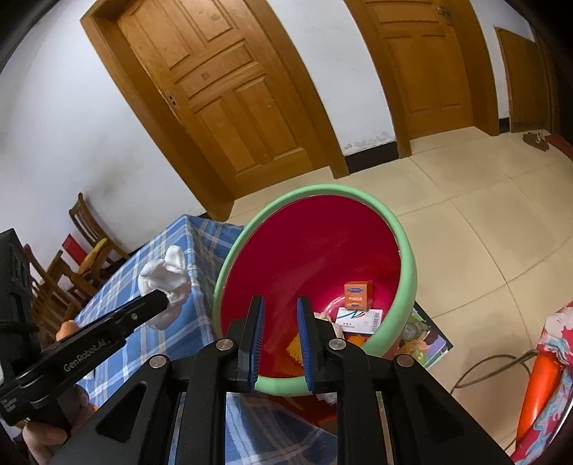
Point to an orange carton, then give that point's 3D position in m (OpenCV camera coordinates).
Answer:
[358, 294], at (0.137, 0.088, 0.369)

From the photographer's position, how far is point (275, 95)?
1120 millimetres

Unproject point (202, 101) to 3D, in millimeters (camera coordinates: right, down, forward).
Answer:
(-505, -920, 1143)

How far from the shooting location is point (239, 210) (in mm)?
1549

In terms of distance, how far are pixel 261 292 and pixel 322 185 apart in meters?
0.187

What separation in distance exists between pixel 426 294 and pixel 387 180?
70.5 centimetres

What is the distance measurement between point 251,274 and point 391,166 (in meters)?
1.183

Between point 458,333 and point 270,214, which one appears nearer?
point 270,214

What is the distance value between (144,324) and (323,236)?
0.289m

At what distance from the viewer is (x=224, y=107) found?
46.51 inches

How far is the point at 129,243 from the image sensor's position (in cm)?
172.0

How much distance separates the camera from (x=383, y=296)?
36.9cm

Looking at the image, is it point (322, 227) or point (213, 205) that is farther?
point (213, 205)

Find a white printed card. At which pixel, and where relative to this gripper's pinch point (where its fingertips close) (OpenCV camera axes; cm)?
(360,317), offset (14.3, 9.6, 24.3)

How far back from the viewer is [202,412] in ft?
0.147

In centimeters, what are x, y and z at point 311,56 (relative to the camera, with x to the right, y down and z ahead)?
(14.7, -92.5, 78.8)

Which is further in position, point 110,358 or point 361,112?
point 361,112

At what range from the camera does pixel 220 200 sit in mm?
1515

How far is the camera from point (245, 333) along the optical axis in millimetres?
85
